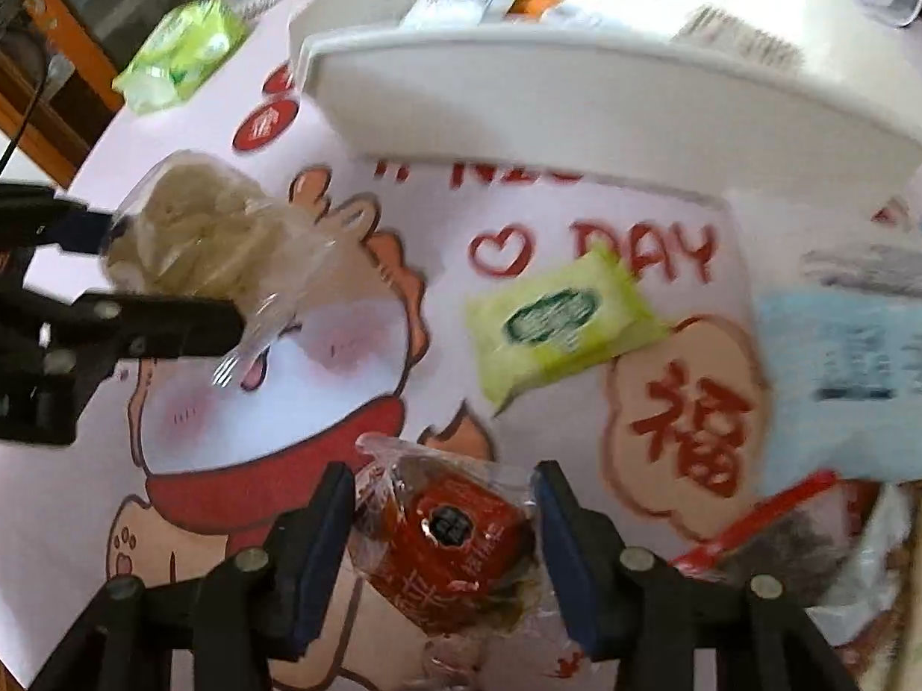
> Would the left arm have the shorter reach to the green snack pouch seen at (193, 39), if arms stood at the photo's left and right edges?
yes
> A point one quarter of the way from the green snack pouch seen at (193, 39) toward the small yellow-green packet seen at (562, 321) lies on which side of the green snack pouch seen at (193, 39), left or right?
right
